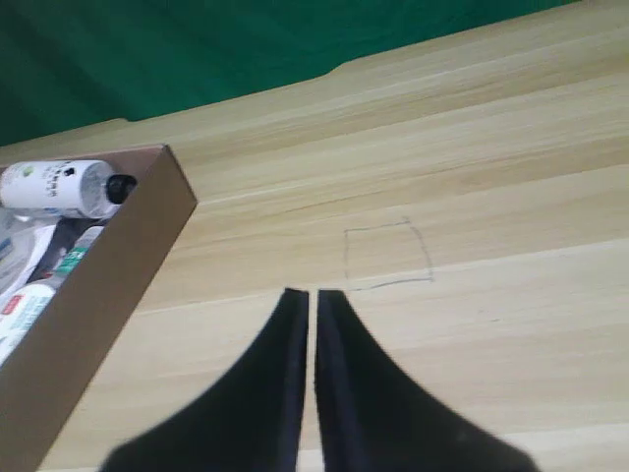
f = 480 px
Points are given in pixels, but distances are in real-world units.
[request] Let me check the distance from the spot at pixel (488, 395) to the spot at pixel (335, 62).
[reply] around 53.1cm
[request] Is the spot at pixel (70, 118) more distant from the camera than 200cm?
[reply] no
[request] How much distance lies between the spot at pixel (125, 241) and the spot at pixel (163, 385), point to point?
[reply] around 13.4cm
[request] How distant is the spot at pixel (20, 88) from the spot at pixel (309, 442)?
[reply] around 73.9cm
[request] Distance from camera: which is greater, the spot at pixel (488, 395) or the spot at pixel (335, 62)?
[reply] the spot at pixel (335, 62)
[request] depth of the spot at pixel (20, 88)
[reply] around 77.1cm
